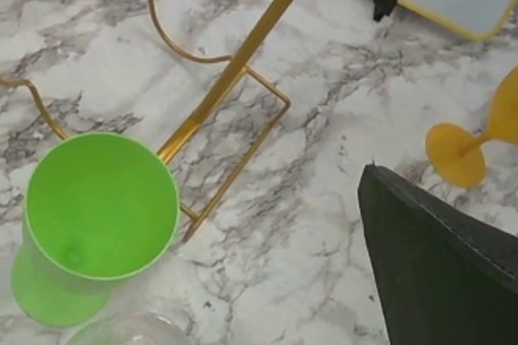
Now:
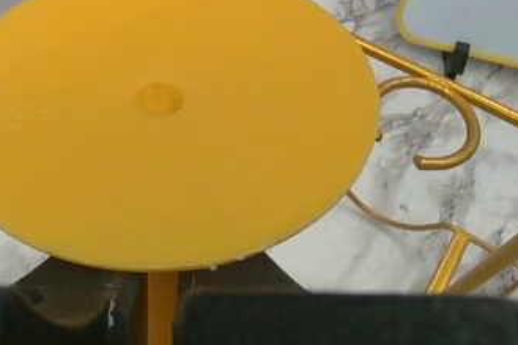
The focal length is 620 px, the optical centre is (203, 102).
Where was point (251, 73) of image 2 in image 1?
out of view
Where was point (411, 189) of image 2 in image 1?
[211, 37]
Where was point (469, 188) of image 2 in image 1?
[259, 47]
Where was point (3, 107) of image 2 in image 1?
out of view
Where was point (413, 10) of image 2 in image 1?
out of view
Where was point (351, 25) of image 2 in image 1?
out of view
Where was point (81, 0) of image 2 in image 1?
out of view
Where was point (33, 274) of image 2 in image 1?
on the gripper
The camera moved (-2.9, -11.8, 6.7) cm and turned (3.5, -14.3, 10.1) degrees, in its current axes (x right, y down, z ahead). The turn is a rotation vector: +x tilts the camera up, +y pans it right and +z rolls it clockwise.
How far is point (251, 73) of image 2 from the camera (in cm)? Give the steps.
Match in image 1: out of view, so can't triangulate
Depth by eye ≈ 10.5 cm
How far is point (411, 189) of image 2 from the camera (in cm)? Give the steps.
Match in image 1: (211, 37)
Lens distortion: small
With the camera's turn undone = (211, 37) rotated by (-3.5, 14.3, -10.1) degrees = (360, 59)
Parallax in y = 59 - 189 = -130 px
Pixels from centre = 59 - 102 = -43 px
Depth = (focal length × move down - pixels from centre × move ahead) / parallax = (620 × (-11.8) - (-43) × 6.7) / (-130) = (-7316 - (-288.1)) / (-130) = -7027.9 / (-130) = 54.1 cm
